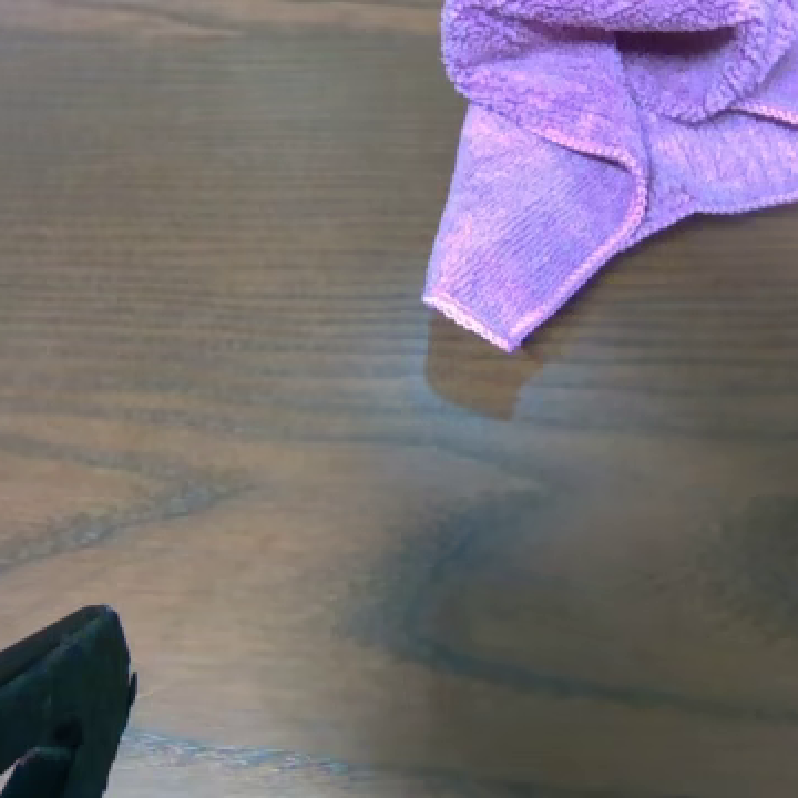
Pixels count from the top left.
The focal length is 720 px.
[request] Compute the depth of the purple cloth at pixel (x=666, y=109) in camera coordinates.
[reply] Roughly 0.236 m
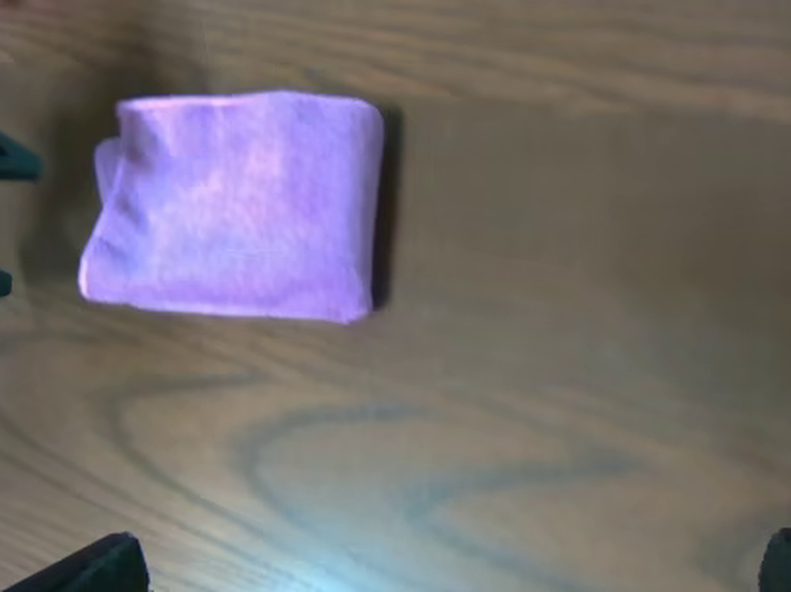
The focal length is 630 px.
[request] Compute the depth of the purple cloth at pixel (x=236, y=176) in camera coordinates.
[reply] Roughly 0.332 m
